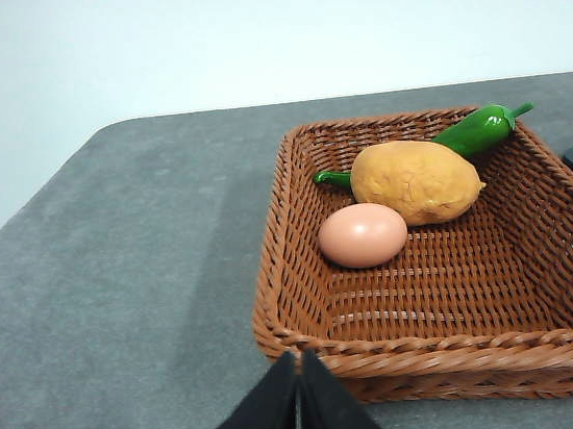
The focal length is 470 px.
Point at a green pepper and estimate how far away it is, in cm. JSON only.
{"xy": [489, 125], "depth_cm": 36.6}
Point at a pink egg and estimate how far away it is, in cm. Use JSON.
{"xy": [364, 234], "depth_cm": 30.4}
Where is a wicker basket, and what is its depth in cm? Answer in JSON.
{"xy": [497, 302], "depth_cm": 29.1}
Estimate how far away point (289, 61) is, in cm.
67.2
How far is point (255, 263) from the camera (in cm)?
36.7
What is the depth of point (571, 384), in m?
0.231
